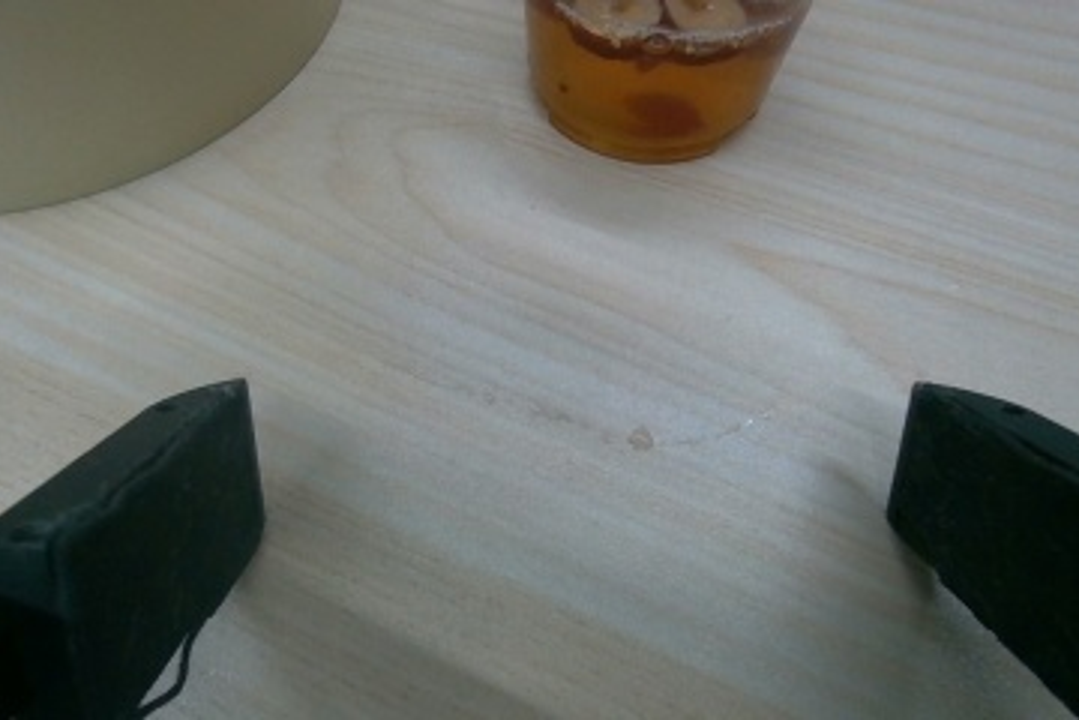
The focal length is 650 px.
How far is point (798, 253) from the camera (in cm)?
11.7
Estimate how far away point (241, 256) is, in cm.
11.7
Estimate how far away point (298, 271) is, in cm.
11.5
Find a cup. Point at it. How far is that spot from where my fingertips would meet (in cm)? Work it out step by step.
Where the fingertips would meet: pixel (565, 409), depth ~ 11.2 cm
Cup: pixel (654, 67), depth ~ 10.7 cm
Forward = object depth - fingertip depth = 10.7 - 11.2 = -0.5 cm
Right of the fingertips ~ 1.4 cm
Down from the fingertips ~ -5.7 cm
Total distance = sqrt(forward**2 + right**2 + down**2) = sqrt((-0.5)**2 + 1.4**2 + (-5.7)**2) = 5.9 cm
